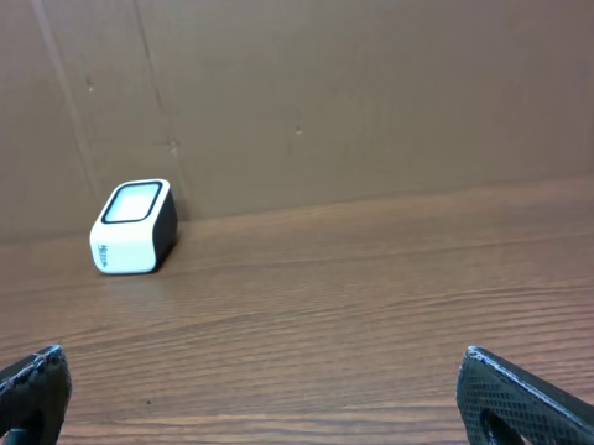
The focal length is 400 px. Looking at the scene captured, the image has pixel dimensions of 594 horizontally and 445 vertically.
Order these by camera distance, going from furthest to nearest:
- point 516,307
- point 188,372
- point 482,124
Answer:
point 482,124 > point 516,307 > point 188,372

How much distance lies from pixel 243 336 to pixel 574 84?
556mm

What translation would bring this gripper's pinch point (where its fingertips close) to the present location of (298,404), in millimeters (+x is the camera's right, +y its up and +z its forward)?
(10, -104, 210)

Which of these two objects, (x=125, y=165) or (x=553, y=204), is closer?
(x=553, y=204)

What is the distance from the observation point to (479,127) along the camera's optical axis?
1.960 ft

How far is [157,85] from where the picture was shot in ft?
1.843

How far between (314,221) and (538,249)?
10.65 inches

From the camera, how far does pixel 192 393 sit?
324 mm

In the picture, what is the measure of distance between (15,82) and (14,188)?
0.175 m

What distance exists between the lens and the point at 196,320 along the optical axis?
1.342ft

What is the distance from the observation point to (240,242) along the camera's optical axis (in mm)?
552

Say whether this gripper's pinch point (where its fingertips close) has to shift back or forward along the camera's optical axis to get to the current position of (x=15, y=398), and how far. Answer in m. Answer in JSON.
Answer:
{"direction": "back", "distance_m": 0.024}

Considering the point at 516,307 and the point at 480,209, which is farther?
the point at 480,209

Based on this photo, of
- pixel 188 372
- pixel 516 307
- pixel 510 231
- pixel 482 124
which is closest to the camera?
pixel 188 372

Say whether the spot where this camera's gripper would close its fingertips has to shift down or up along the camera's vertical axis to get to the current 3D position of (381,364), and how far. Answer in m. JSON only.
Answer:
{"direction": "down", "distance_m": 0.080}

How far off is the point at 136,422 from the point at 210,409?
5.9 centimetres

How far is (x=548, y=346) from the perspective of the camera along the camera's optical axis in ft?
1.090

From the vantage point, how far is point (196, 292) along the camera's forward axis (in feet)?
1.498

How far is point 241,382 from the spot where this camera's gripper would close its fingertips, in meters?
0.256

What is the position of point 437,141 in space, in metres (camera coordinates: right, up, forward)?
(0.203, 0.118, 0.605)

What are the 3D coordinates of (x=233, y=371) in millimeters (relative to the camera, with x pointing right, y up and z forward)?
(-55, -128, 340)

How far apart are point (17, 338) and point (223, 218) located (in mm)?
320

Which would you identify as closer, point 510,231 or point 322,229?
point 510,231

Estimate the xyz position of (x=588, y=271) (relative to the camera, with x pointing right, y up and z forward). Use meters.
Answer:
(0.281, -0.047, 0.413)

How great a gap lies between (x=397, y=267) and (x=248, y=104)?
310 mm

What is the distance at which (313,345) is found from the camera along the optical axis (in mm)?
360

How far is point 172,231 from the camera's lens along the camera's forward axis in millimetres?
561
